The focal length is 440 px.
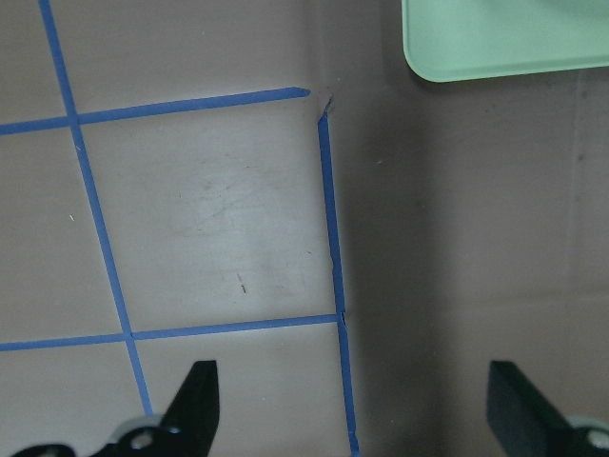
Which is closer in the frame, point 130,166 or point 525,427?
point 525,427

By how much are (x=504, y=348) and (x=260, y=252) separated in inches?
11.43

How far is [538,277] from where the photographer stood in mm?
463

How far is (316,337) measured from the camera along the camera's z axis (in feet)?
1.600

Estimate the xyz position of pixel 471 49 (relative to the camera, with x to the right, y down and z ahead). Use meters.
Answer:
(0.148, -0.162, 0.399)

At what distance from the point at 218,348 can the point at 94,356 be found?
0.469 feet

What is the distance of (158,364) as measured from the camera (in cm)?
50.2

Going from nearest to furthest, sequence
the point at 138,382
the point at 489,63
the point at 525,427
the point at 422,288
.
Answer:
the point at 525,427 < the point at 489,63 < the point at 422,288 < the point at 138,382

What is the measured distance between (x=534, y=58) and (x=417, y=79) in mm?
106

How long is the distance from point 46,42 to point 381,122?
0.321 meters

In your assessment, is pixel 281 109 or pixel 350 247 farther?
pixel 350 247

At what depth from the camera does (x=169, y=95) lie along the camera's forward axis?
41.7 centimetres

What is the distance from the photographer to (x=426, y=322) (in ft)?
1.575

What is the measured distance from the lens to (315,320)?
48.1 cm

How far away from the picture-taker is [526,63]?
401 mm

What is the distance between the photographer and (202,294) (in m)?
0.475

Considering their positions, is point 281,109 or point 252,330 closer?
point 281,109

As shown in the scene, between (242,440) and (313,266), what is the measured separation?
241 millimetres

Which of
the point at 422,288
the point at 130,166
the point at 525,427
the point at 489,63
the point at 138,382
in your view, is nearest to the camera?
the point at 525,427

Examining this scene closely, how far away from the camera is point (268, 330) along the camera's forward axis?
0.486 metres

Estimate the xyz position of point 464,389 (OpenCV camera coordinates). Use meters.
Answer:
(0.179, 0.186, 0.503)

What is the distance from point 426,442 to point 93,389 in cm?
39.8

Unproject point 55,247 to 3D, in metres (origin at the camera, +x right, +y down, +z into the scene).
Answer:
(-0.267, 0.020, 0.463)
